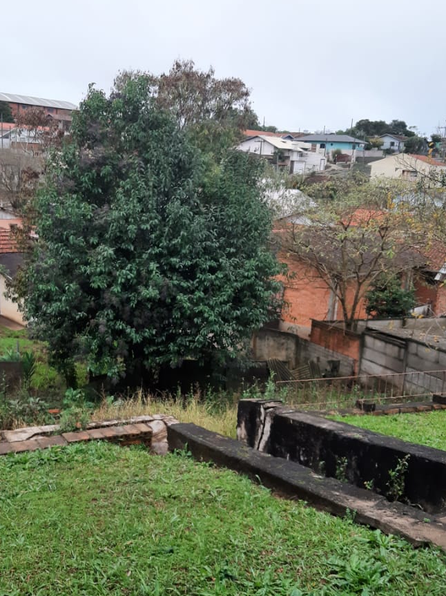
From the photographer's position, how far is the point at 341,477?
6.00 m

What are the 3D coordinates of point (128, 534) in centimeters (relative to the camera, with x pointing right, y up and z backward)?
(-59, -148, -370)

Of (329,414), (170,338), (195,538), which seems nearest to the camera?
(195,538)

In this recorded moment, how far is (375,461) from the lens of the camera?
5737mm

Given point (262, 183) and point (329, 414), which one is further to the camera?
point (262, 183)

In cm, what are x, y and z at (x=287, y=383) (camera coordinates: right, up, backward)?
(145, -195, -1379)

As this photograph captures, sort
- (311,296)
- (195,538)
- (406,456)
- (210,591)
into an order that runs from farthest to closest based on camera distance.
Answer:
(311,296)
(406,456)
(195,538)
(210,591)

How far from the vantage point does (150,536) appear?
3.67 metres

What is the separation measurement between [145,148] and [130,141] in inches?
12.2

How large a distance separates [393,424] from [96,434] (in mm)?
4006

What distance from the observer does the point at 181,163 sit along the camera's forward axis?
451 inches

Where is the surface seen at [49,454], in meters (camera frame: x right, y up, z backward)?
(-1.66, -1.50, -5.64)

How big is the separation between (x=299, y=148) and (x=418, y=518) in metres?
46.2

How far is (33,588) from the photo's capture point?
10.1 feet

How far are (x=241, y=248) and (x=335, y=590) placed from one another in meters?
8.91

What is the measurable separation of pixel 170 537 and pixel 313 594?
1001 mm

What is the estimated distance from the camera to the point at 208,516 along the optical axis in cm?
401

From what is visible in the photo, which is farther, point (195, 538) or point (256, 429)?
point (256, 429)

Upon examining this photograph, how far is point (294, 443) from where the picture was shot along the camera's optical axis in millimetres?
6603

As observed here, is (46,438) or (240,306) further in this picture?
(240,306)

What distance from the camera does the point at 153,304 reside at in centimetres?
1064

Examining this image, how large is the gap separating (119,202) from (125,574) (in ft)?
26.6

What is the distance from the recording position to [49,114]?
21324 millimetres
